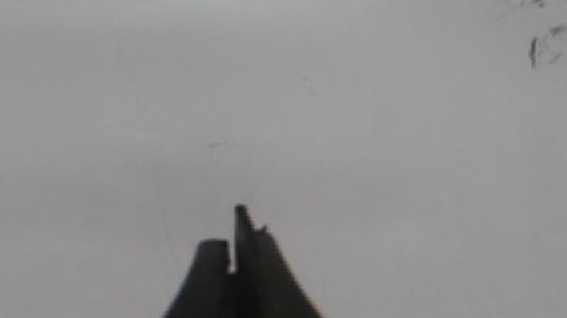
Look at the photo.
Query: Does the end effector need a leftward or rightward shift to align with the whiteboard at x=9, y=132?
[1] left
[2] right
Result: [1] left
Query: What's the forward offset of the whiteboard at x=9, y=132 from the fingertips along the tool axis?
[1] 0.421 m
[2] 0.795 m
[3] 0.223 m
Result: [3] 0.223 m
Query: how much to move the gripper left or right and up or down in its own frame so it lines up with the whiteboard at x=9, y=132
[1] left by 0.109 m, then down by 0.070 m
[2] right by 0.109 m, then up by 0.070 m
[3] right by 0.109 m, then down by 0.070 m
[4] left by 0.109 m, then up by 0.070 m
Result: [1] left by 0.109 m, then down by 0.070 m
